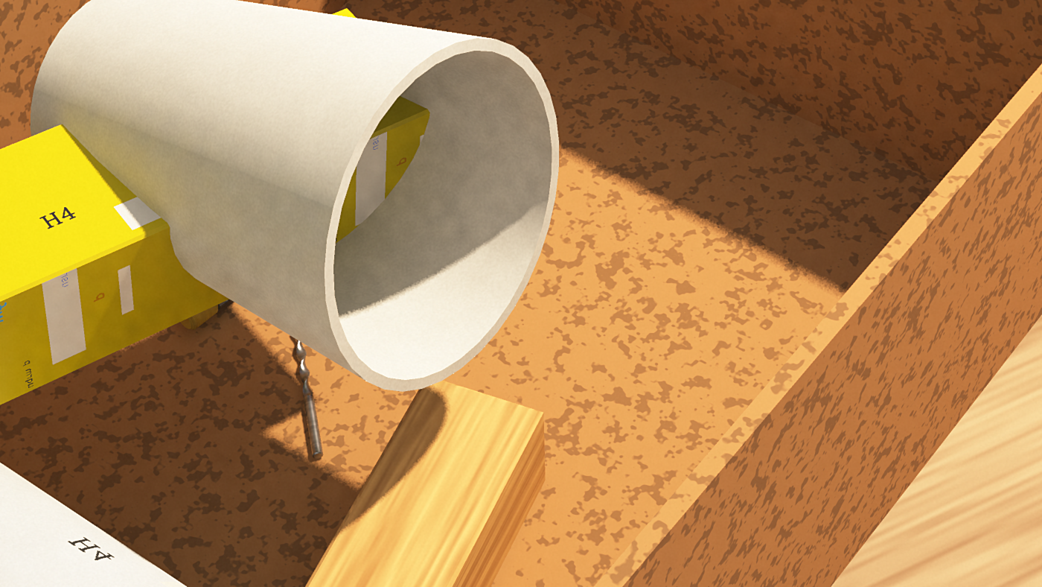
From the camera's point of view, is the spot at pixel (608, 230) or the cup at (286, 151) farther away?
spot at pixel (608, 230)

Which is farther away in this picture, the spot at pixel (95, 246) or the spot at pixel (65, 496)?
spot at pixel (65, 496)

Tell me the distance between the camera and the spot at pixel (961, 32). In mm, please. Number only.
643

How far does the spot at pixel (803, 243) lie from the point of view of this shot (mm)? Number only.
674

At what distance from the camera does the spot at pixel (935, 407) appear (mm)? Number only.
601

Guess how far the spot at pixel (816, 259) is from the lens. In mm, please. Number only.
669

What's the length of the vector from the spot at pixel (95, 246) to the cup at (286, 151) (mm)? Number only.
59

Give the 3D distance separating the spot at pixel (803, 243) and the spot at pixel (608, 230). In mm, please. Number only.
59

